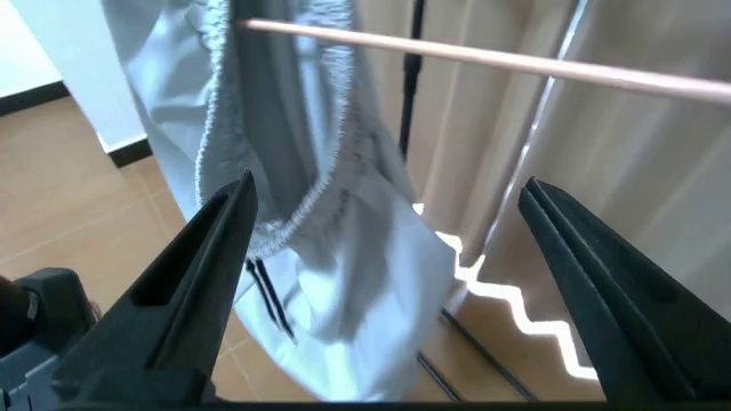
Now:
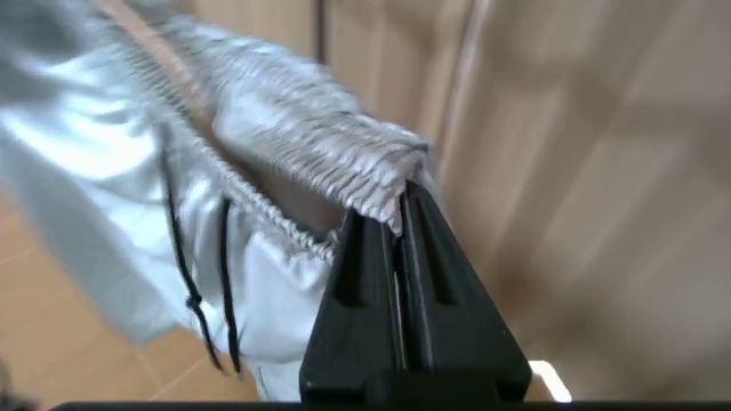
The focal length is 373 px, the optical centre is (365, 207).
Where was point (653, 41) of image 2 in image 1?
out of view
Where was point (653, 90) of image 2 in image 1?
out of view
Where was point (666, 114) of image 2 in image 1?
out of view
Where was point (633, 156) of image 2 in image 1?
out of view
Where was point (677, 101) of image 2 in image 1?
out of view
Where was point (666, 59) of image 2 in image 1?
out of view
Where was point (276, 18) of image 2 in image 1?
out of view
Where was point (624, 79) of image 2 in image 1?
out of view
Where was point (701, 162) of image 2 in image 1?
out of view
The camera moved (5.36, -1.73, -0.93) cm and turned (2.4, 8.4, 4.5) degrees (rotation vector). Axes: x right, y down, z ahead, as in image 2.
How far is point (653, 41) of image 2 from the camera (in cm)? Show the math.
Same point in image 1: out of view, so can't triangulate
Estimated depth: about 52.9 cm
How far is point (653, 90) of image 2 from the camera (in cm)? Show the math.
Same point in image 1: out of view, so can't triangulate
Estimated depth: about 56.4 cm
